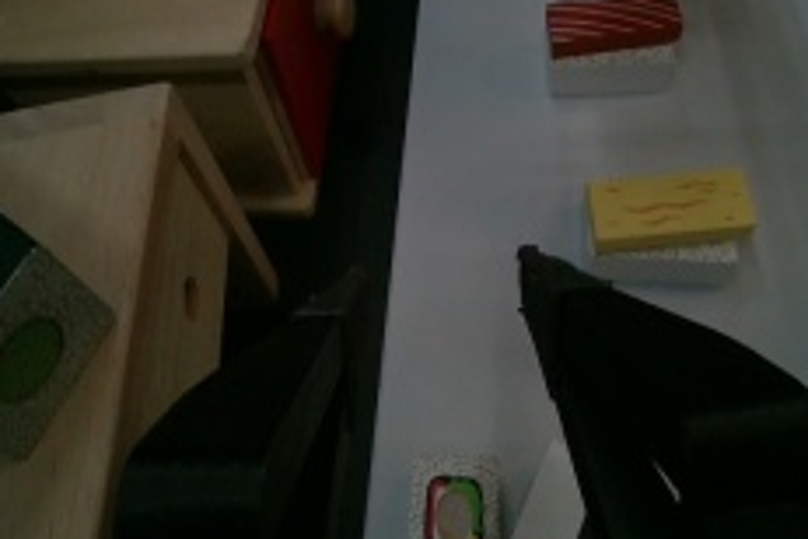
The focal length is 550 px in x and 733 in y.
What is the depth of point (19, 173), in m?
0.189
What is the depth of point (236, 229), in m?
0.247
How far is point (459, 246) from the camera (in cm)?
28.9
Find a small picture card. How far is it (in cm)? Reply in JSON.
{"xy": [452, 516], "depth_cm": 22.5}
